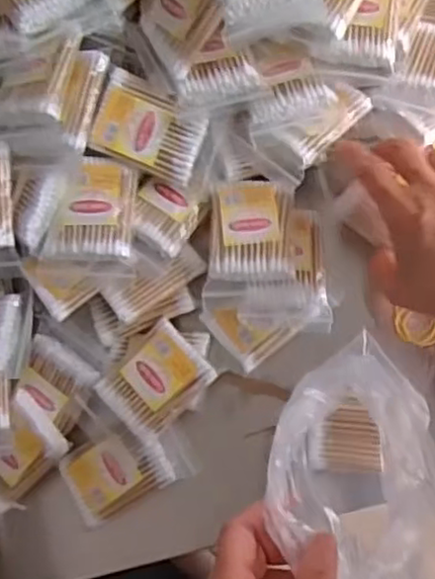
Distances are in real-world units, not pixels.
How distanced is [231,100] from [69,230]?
14.2 cm

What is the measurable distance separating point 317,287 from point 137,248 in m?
0.13

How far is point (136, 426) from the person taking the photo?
1.551ft

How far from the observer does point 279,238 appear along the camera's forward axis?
1.515ft

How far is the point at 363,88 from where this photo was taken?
0.46 m

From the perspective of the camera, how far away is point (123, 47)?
18.84 inches

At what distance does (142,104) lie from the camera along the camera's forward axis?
1.522 feet

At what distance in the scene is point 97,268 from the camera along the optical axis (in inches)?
18.69

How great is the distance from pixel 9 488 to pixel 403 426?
0.29m

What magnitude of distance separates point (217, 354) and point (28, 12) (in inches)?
10.25

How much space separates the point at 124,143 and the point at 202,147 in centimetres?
5.3

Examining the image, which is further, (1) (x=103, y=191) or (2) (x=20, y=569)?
(2) (x=20, y=569)

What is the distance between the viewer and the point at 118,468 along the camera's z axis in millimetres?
488

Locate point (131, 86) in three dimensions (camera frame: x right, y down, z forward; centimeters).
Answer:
(-5.6, -13.6, 46.2)

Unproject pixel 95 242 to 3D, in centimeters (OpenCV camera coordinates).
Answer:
(-8.2, -3.2, 46.6)

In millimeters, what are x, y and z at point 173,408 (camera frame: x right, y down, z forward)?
(-30, 84, 477)

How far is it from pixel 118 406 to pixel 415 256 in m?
0.23

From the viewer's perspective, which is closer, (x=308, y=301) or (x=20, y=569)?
(x=308, y=301)

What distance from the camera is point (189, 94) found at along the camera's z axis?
460mm

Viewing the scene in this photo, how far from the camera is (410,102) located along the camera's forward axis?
0.46m
